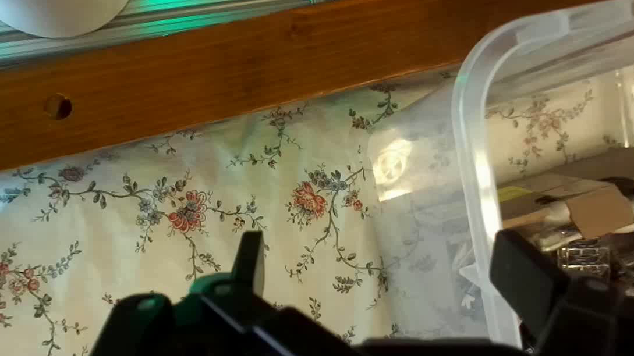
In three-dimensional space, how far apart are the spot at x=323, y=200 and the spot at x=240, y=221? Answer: Roughly 8.6 cm.
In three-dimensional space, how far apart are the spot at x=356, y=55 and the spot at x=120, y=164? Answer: Roughly 24.3 cm.
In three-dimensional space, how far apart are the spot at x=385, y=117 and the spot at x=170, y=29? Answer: Roughly 22.7 cm.
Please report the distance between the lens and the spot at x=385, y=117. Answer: Roughly 44.2 cm.
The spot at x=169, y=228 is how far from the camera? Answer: Roughly 40.5 cm.
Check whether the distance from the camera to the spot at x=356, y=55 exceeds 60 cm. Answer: No.
